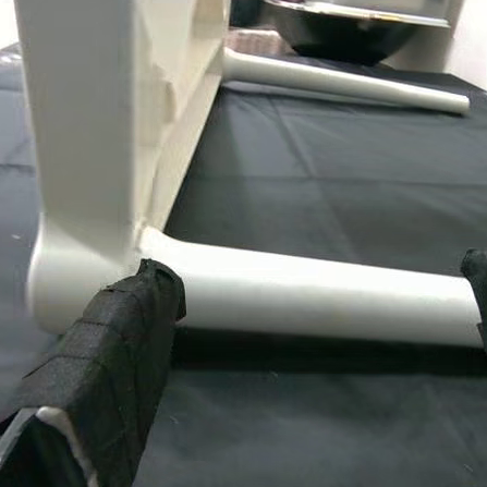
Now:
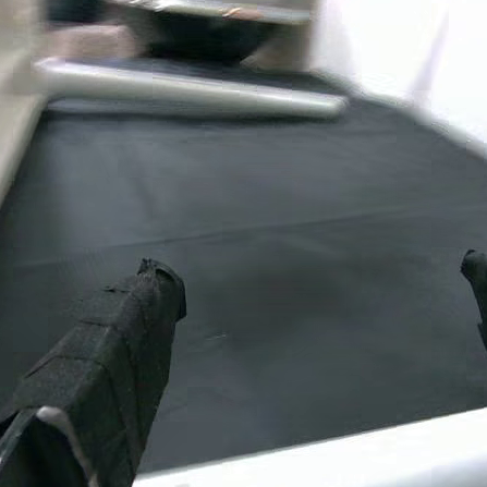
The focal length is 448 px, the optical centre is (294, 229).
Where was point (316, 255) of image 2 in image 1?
[436, 206]
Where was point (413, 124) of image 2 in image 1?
out of view
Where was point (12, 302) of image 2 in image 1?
[207, 202]
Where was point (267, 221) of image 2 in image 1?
[395, 180]
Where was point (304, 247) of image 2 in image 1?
[426, 200]
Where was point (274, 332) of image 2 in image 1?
[396, 248]
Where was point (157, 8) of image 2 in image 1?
[314, 11]
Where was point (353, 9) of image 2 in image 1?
out of view
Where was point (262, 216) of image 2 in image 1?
[391, 175]
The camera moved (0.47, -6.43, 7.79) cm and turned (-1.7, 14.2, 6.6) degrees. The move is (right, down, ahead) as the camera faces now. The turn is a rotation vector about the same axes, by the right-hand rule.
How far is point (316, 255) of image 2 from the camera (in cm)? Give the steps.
In image 1: (436, 206)
Lens distortion: small
Corrected for the turn = (436, 206) rotated by (1.7, -14.2, -6.6) degrees = (317, 185)
Shift in y = 185 - 255 = -70 px
Pixels from centre = 185 - 229 = -44 px
Depth = (focal length * move down - pixels from centre * move ahead) / shift = (448 * (-6.43) - (-44) * 7.79) / (-70) = (-2880.64 - (-342.76)) / (-70) = -2537.88 / (-70) = 36.3 cm
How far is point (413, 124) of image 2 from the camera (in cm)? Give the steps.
In image 1: out of view, so can't triangulate
Estimated depth ~ 77.1 cm
